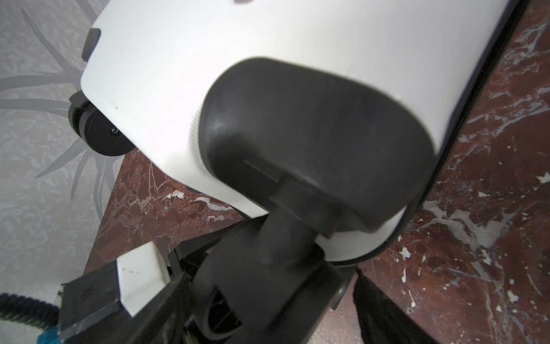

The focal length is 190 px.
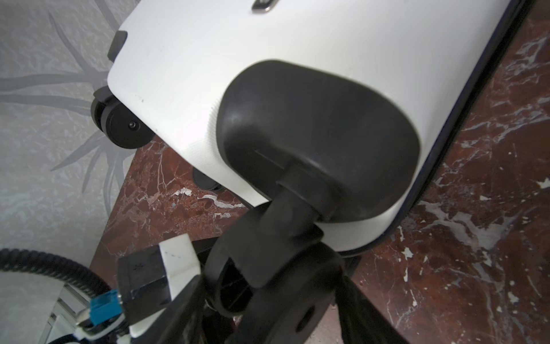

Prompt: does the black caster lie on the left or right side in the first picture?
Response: Left

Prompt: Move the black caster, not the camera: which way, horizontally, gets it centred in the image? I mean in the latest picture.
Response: Right

